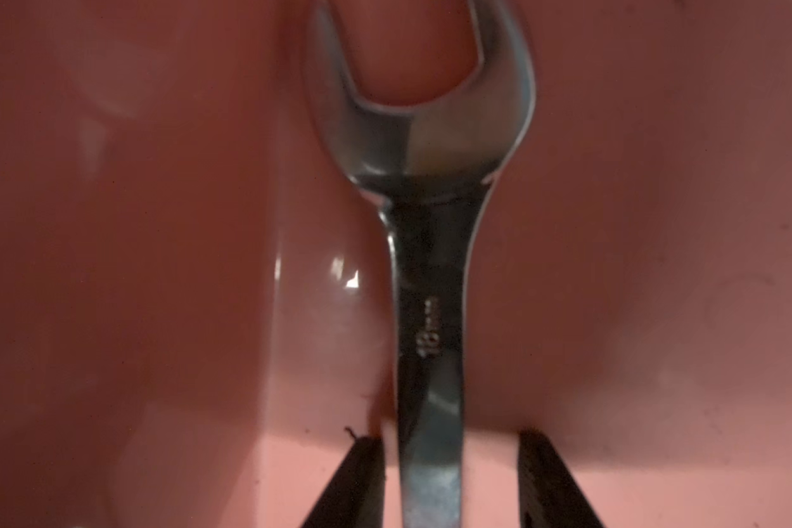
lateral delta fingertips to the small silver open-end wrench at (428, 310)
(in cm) left: 0.5
